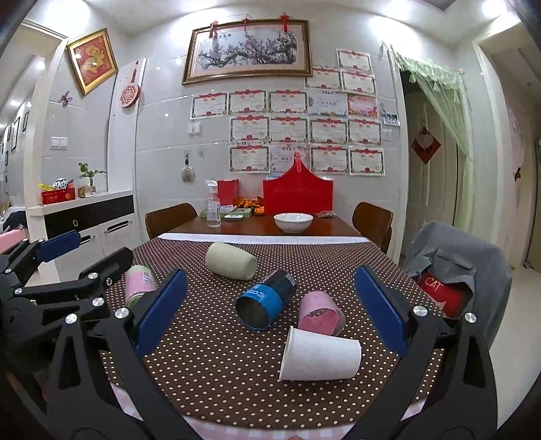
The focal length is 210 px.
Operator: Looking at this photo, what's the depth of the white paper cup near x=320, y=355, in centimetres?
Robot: 18.2 cm
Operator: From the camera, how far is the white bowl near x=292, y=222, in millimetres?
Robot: 831 mm
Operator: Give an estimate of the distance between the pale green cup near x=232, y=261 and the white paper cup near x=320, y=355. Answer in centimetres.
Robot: 30.3 cm
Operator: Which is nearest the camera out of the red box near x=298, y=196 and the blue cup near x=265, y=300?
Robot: the blue cup
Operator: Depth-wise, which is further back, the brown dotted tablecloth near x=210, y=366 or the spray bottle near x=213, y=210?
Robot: the spray bottle
